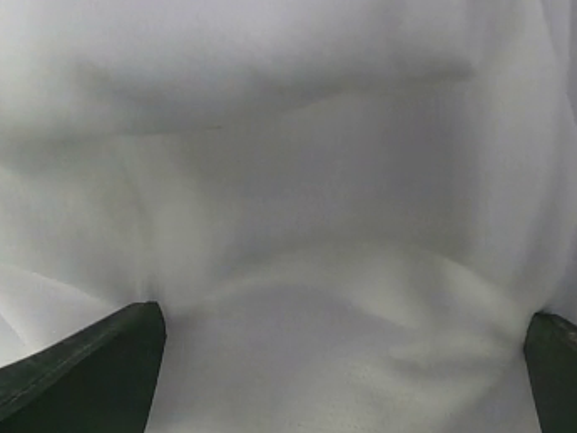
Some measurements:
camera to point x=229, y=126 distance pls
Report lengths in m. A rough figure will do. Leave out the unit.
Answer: 0.14
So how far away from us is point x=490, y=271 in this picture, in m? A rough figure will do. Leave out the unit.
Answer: 0.13
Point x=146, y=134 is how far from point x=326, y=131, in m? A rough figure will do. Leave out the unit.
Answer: 0.04
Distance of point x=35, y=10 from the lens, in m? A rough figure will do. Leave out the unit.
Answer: 0.13
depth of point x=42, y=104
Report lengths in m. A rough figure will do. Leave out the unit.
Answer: 0.14
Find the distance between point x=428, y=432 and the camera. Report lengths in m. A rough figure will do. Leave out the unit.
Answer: 0.14
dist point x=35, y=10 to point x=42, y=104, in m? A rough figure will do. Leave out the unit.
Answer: 0.02
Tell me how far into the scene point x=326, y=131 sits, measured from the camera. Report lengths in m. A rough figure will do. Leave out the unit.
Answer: 0.13
